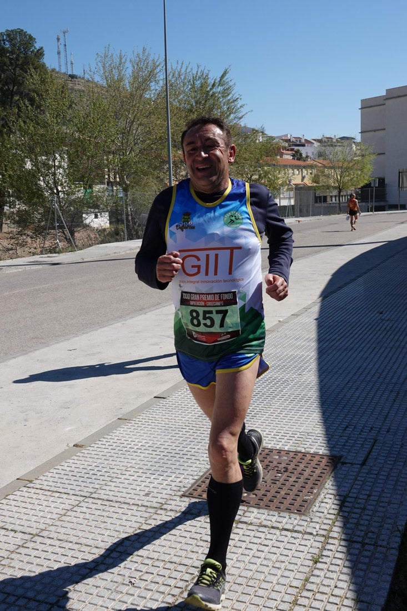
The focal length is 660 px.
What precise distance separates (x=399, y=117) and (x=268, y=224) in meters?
79.6

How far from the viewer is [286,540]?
10.3 feet

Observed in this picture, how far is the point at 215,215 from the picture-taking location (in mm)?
2891

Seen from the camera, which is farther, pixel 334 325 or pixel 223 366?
pixel 334 325

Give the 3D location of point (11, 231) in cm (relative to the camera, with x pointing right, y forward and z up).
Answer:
(-760, 2609, 294)

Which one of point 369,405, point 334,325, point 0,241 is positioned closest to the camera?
point 369,405

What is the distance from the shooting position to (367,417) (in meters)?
4.83

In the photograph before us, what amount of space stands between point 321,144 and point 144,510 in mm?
70916

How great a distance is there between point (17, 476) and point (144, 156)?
94.5 feet

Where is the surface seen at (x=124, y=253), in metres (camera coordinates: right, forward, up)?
(-2.81, 23.39, 1.87)

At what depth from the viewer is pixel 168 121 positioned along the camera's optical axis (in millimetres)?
26828

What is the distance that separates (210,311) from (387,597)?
1.37 m

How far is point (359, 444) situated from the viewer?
4.32 meters

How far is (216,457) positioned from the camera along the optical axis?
2.65 metres

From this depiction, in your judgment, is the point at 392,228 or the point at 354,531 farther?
the point at 392,228

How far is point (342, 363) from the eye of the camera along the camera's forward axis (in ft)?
21.0

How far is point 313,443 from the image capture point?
14.4ft

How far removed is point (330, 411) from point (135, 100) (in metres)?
29.0

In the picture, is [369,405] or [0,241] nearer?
[369,405]

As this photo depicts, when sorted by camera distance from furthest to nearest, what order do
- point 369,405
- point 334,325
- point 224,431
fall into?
point 334,325 → point 369,405 → point 224,431

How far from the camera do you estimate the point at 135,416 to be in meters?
5.07

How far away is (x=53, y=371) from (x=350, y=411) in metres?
3.11

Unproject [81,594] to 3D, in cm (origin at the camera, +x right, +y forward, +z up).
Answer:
(-51, 275, -121)
